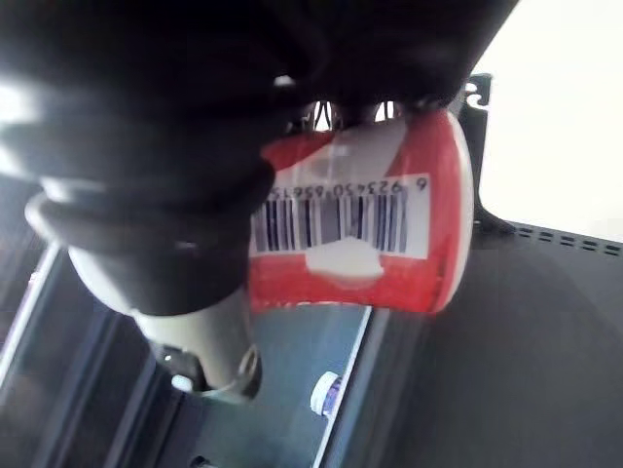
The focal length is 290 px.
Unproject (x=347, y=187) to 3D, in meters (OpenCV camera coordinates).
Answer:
(0.013, -0.017, 0.087)

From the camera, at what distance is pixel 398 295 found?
9.1cm

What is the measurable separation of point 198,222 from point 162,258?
0.041ft

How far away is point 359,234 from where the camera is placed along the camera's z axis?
0.087 m

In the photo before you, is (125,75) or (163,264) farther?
(163,264)

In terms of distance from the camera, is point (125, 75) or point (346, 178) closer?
point (125, 75)

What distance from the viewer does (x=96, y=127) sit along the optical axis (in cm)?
4.5

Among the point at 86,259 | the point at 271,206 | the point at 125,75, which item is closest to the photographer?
the point at 125,75

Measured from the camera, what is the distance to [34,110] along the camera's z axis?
0.146ft

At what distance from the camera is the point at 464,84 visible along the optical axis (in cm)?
8.5

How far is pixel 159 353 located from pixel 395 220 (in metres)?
0.077

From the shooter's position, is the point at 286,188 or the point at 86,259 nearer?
the point at 86,259

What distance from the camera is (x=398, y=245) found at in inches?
3.30

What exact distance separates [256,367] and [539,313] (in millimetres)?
364

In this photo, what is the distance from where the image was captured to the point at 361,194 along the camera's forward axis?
86mm

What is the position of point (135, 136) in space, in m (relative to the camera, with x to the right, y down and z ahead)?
(-0.027, -0.017, 0.047)

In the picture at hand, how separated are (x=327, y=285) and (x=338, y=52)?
6.1 centimetres

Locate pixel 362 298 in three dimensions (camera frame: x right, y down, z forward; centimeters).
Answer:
(1.9, 1.7, 9.3)

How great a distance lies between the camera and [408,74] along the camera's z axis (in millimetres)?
74

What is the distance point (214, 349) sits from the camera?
0.079 metres

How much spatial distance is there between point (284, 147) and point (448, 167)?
0.045 metres

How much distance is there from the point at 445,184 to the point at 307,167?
40mm

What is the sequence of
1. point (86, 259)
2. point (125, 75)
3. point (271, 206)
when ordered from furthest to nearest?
point (271, 206) > point (86, 259) > point (125, 75)
